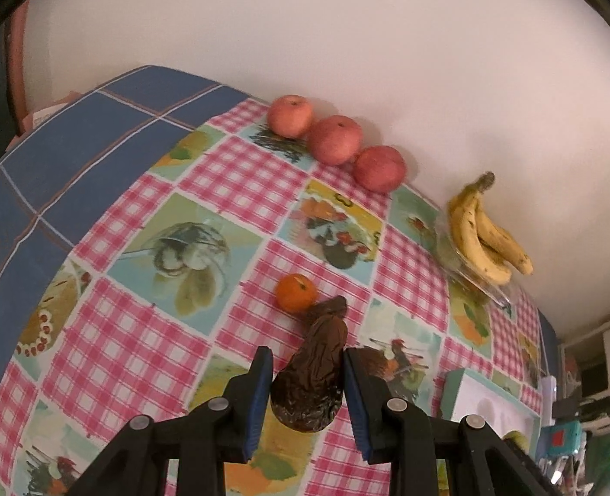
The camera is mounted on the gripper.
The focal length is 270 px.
Which lies at the greater depth: the surface at (307, 162) or the surface at (329, 306)? Reply in plain English. -> As for the surface at (307, 162) and the surface at (329, 306), the farther away is the surface at (307, 162).
Say which is nearer to the lens: the surface at (312, 67) or the surface at (123, 210). Reply in plain English. -> In the comparison between the surface at (312, 67) and the surface at (123, 210), the closer to the camera is the surface at (123, 210).
Estimate how far from the lens the surface at (129, 187) is. I need it in millimeters. Reply in plain English. -> Measured from the camera, the surface at (129, 187) is 245 millimetres away.
